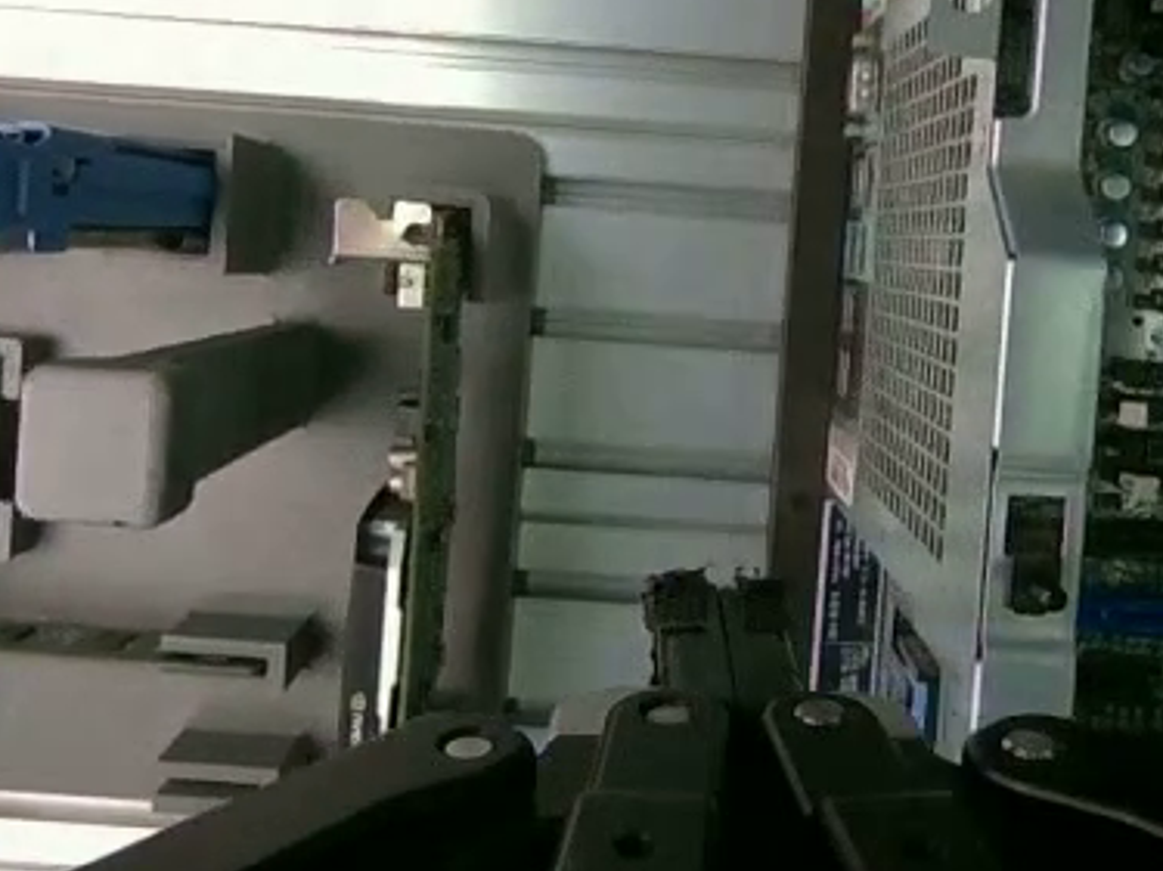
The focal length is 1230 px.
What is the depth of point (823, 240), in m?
0.35
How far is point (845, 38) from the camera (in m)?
0.35
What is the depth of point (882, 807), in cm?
9.0
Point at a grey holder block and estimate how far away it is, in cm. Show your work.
Position in the image: (119, 432)
Edge pixels: (160, 347), (187, 503)
Apparent span = √((187 - 160)² + (503 - 347)²) = 158 px
Physical span ≈ 3.1 cm
Depth = focal length · physical span / apparent span = 1230 · 3.1 / 158 = 24.1 cm
